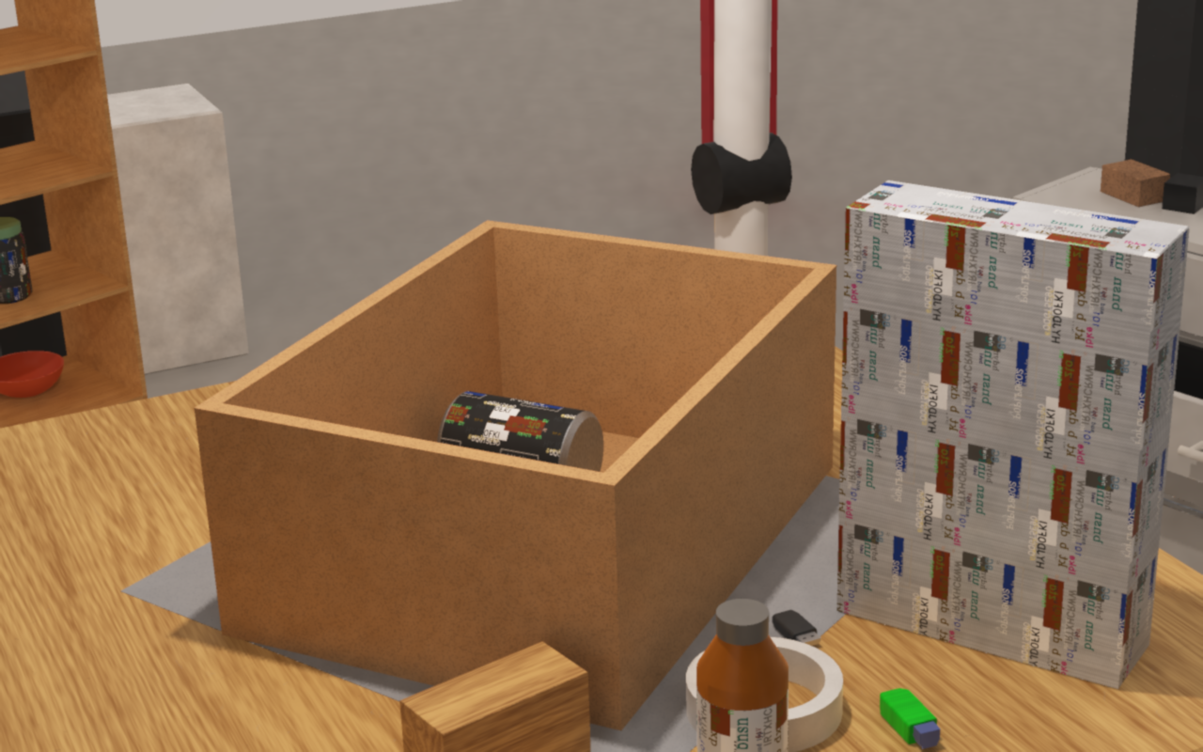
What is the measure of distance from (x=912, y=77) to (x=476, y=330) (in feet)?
11.955

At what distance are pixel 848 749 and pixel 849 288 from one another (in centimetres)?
28.8

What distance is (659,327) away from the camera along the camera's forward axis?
1540 millimetres

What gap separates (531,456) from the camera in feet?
4.740

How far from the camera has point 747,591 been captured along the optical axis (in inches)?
53.48

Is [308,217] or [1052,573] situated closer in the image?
[1052,573]

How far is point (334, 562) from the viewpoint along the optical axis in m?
1.255

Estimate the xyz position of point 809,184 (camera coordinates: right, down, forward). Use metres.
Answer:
(0.453, -0.416, 4.224)

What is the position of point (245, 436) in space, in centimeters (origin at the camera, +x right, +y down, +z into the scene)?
(-22.9, 3.9, 124.8)

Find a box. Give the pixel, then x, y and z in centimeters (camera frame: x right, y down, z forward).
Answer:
(1007,423), at (25.2, 2.9, 120.6)

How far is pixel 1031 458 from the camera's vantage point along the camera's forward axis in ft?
3.955

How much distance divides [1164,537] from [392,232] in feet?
6.724

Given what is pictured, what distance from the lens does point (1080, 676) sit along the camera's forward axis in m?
1.242

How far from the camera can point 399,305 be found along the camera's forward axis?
1.453 meters

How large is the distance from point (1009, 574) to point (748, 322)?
34.3 centimetres

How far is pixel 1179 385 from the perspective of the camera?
91.45 inches

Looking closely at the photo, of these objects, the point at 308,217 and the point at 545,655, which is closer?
the point at 545,655

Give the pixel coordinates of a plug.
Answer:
[795,627]
